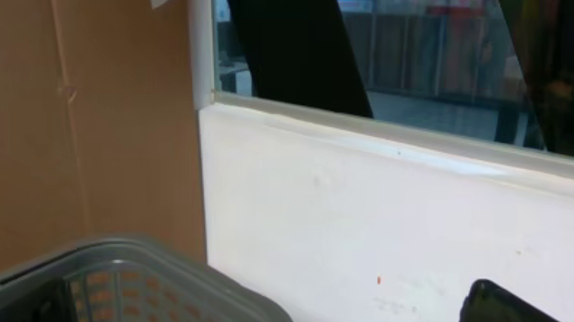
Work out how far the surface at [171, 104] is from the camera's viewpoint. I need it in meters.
0.74
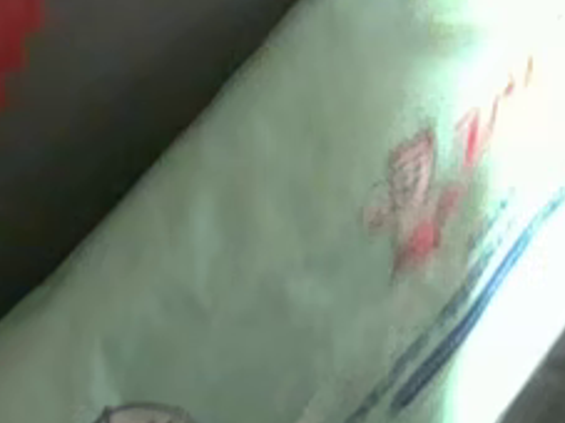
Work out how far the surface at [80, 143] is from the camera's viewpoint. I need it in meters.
0.08
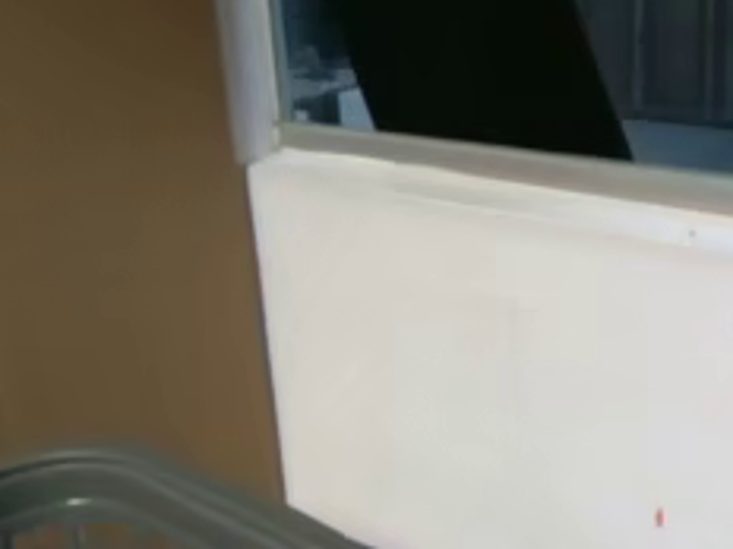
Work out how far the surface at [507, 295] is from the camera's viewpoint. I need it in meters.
0.67
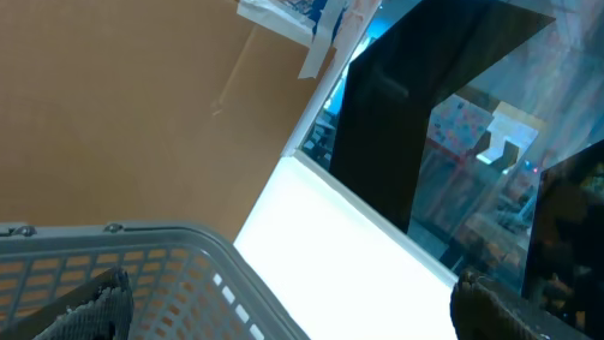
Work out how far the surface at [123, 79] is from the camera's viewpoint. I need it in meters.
0.52
